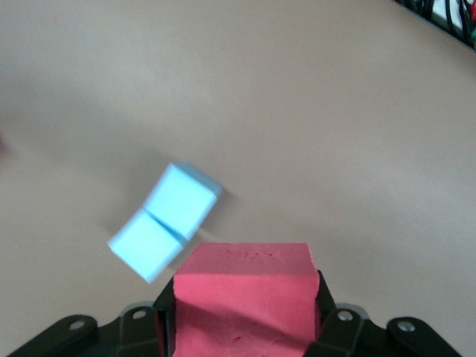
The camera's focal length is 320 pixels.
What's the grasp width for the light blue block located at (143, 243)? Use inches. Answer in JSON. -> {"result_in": 2.6}
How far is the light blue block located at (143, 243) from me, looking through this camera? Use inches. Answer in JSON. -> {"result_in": 14.4}
